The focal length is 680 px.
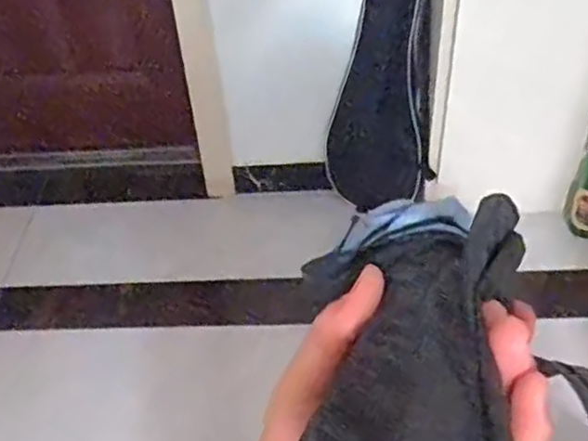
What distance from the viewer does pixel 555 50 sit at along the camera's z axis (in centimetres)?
122.3

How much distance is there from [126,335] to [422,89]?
72.7 cm

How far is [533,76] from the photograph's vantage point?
4.133ft

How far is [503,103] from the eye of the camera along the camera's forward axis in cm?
129.9

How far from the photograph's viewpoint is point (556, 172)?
1.385 m

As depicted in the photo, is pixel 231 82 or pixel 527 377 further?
pixel 231 82

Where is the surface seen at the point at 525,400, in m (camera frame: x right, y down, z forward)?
(0.072, 0.056, 0.220)

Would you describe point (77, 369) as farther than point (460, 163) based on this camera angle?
No

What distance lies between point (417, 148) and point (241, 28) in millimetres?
432

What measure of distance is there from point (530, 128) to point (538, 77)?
0.359 feet

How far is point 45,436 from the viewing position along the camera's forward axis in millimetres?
1226

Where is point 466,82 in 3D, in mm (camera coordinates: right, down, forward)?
(314, -253, 1264)

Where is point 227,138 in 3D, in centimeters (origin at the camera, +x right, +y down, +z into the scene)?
(-15.1, -18.4, 153.1)

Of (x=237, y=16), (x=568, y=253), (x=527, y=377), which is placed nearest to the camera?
(x=527, y=377)

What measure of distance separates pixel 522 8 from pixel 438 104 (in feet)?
0.725

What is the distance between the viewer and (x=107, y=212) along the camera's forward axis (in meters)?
1.626

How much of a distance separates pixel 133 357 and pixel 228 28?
26.97 inches

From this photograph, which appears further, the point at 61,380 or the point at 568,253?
the point at 568,253

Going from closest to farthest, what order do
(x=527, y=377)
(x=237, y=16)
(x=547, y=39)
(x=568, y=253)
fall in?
(x=527, y=377) → (x=547, y=39) → (x=237, y=16) → (x=568, y=253)

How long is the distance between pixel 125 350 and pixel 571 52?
966 millimetres

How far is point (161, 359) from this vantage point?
1266mm

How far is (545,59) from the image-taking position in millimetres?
1236

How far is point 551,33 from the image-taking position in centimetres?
120.2
